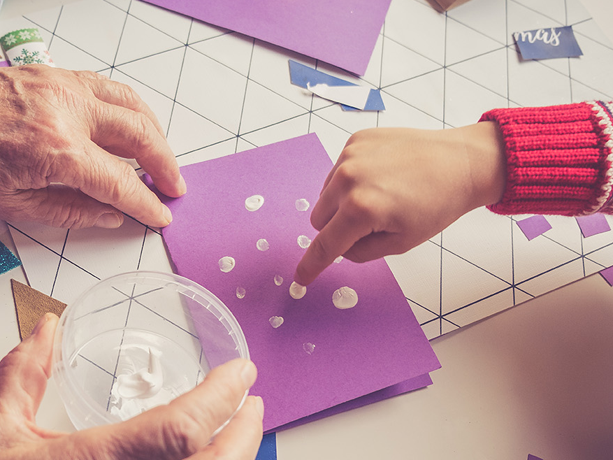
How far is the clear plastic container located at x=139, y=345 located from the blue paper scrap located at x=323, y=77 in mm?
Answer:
216 millimetres
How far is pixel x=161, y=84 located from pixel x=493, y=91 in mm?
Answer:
222 millimetres
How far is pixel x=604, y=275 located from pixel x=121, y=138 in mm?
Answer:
292 millimetres
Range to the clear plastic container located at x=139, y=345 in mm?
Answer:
361 millimetres
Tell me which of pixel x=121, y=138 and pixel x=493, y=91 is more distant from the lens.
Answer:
Pixel x=493, y=91
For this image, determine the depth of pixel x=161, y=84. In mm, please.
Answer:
434 millimetres
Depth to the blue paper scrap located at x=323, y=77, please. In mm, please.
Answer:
443 millimetres
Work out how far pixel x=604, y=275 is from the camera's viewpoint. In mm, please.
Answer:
391 millimetres
